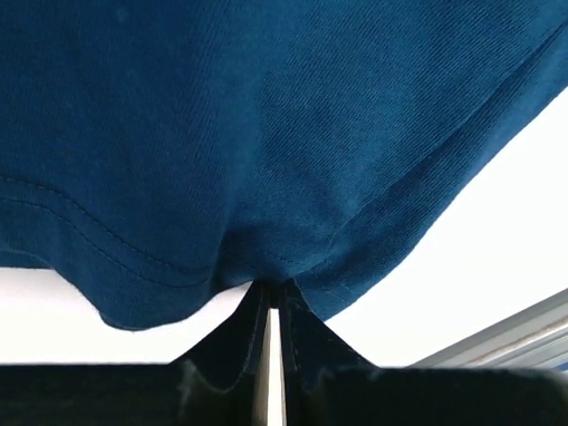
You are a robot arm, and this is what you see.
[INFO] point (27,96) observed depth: 8.7 centimeters
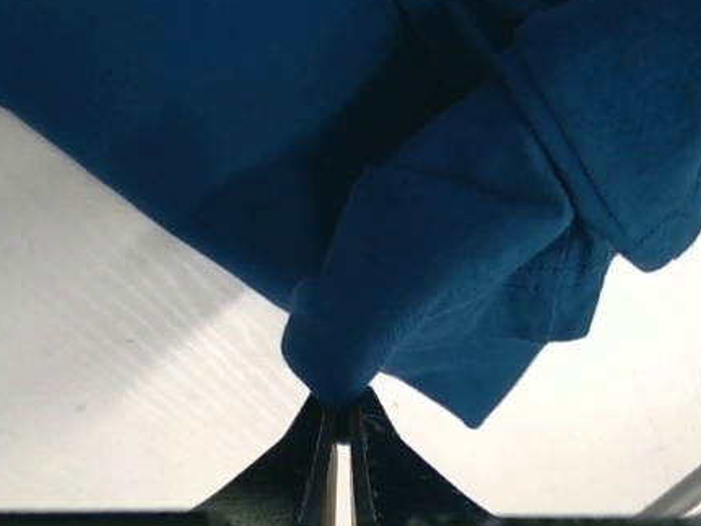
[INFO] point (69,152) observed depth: 16.8 centimeters
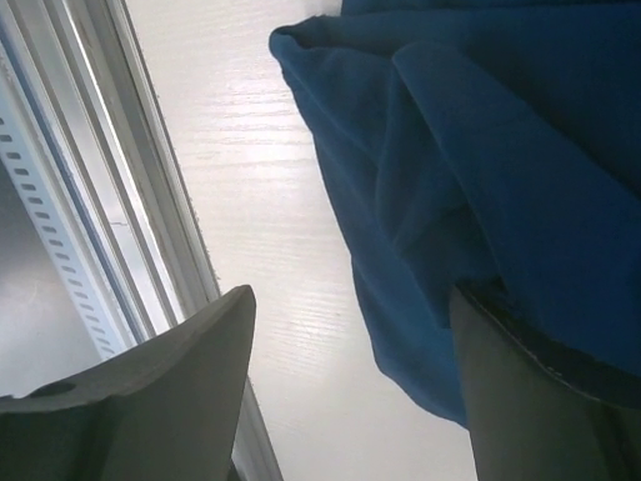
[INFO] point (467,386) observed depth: 12.8 centimeters
